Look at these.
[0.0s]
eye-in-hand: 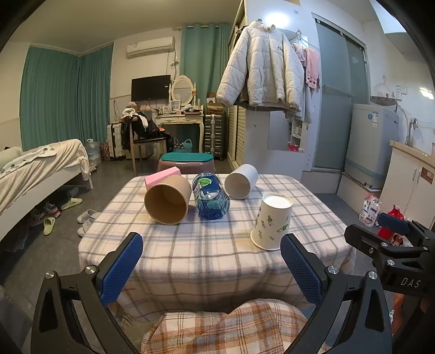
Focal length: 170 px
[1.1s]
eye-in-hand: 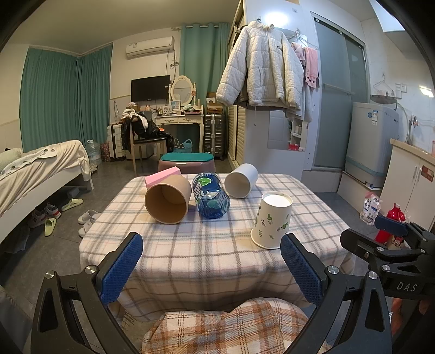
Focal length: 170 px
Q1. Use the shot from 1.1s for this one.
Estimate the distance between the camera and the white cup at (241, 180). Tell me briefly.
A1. Somewhere near 41.1 centimeters.

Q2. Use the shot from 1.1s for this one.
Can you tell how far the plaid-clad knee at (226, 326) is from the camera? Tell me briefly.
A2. Roughly 18.0 centimeters from the viewpoint.

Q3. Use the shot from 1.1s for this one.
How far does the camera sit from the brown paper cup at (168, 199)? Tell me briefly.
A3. Close to 39.0 centimeters.

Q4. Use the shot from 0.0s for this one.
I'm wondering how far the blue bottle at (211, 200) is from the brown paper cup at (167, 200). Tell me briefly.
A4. Close to 12.1 centimeters.

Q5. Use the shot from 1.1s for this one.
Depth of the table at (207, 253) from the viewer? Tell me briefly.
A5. I'd say 25.8 centimeters.

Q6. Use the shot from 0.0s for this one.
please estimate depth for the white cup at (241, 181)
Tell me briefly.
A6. Depth: 41.1 centimeters.

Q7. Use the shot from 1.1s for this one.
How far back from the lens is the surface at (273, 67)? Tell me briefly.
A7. Somewhere near 93.8 centimeters.

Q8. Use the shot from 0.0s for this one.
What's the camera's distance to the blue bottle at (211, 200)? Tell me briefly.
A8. 32.6 centimeters from the camera.

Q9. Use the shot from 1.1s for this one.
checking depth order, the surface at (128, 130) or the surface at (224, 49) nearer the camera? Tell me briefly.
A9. It looks like the surface at (128, 130) is nearer.

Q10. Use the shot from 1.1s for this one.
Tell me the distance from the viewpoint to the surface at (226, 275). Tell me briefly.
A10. Estimated at 22.9 centimeters.

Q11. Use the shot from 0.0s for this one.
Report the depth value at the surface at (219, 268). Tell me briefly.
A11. The depth is 23.0 centimeters.

